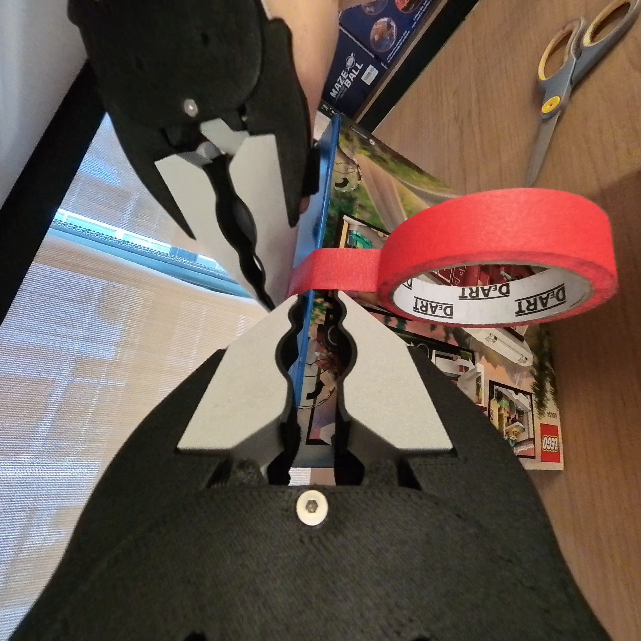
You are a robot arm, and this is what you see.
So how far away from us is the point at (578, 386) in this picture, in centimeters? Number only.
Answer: 24.0
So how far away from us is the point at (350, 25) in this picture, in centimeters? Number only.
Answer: 64.7
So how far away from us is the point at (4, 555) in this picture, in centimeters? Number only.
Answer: 35.0
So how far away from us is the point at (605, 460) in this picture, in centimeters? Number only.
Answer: 21.5
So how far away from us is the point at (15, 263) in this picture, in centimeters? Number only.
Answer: 41.2
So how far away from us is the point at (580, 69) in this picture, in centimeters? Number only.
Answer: 29.2
